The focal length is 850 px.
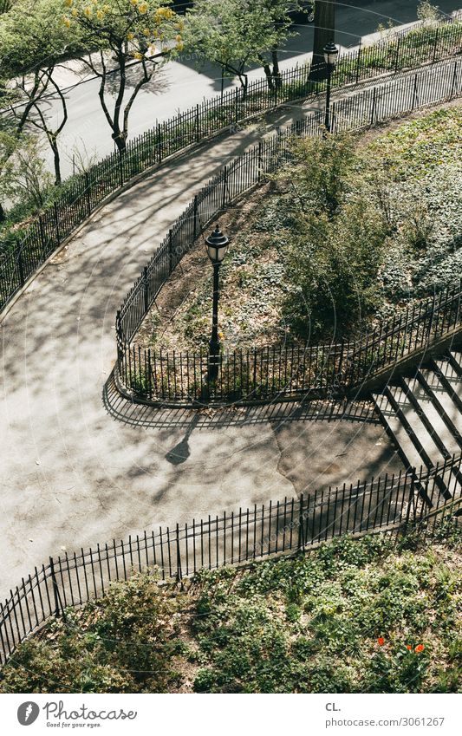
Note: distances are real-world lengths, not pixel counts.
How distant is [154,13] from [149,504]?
17.2m

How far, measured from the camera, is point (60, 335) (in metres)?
20.5

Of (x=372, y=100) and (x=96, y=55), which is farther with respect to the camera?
(x=96, y=55)

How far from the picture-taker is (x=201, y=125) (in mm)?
29391

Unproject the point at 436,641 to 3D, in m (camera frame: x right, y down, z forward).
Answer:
(3.22, 4.28, 13.30)

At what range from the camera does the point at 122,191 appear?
2623 cm

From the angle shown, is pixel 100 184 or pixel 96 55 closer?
pixel 100 184

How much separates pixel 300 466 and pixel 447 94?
60.6 ft

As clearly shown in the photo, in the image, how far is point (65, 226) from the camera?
2428 cm

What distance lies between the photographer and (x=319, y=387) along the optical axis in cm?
1850

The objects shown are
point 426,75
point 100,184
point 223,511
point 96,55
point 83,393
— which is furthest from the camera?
point 96,55

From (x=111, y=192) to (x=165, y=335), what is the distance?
7.58 meters

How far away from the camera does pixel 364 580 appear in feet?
46.9

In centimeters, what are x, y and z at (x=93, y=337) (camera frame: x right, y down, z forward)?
(-333, -73, 2050)

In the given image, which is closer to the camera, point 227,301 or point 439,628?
point 439,628

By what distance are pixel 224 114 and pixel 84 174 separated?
696cm

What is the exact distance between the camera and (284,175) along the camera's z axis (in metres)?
23.2

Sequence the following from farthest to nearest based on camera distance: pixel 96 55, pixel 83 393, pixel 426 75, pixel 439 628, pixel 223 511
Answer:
pixel 96 55 > pixel 426 75 > pixel 83 393 > pixel 223 511 > pixel 439 628

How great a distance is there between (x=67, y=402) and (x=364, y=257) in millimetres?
7659

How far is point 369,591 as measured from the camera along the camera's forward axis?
46.3 feet

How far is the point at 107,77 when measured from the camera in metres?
36.3

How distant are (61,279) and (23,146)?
495cm

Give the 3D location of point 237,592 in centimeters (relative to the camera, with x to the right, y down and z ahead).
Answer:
(12, 383, 1447)
